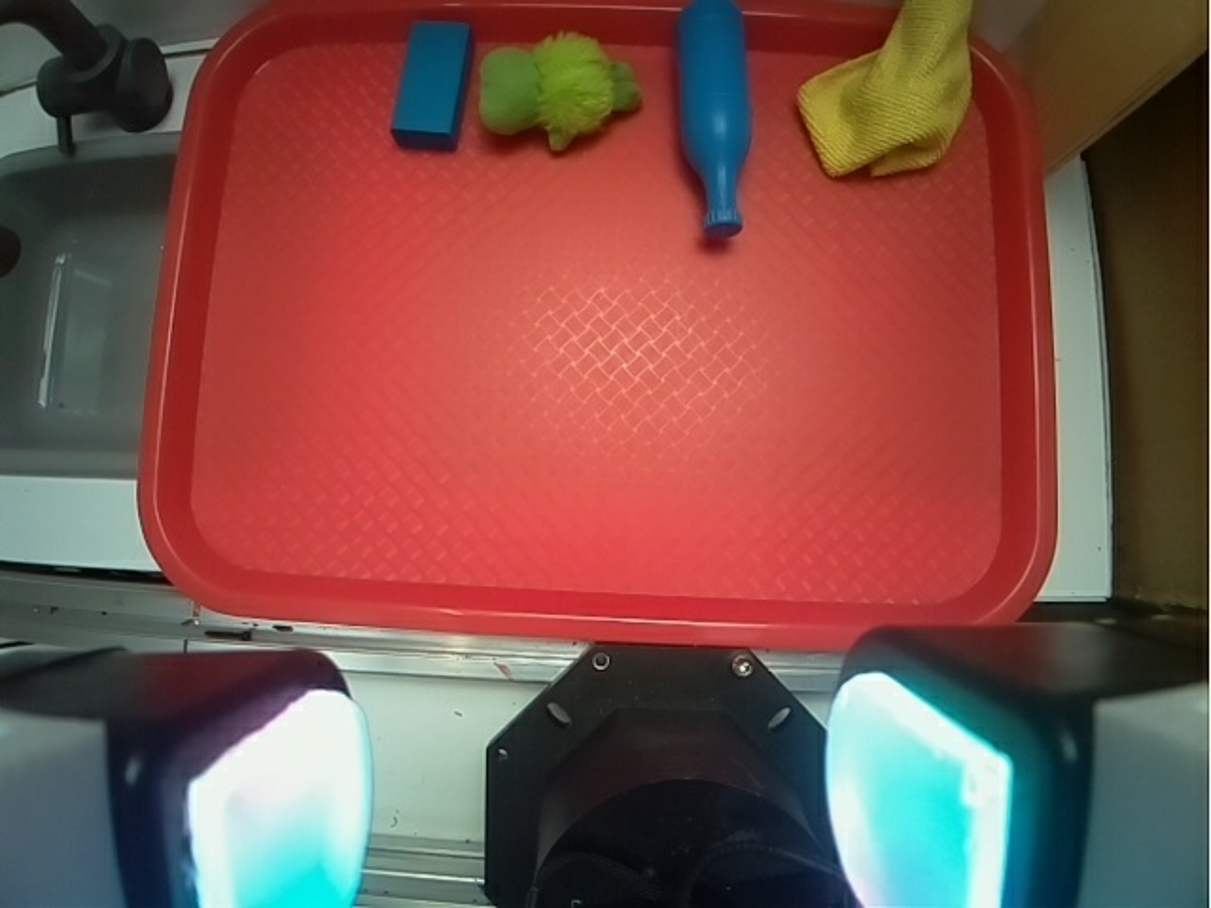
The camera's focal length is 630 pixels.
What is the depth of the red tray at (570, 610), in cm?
28.1
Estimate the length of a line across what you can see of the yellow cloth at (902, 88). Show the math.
Actual size: about 7.6 cm
Edges: (801, 88), (971, 88)
Size in pixels = 971 - 801 = 170 px
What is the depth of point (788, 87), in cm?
28.9
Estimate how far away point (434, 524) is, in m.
0.28
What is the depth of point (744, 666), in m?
0.25
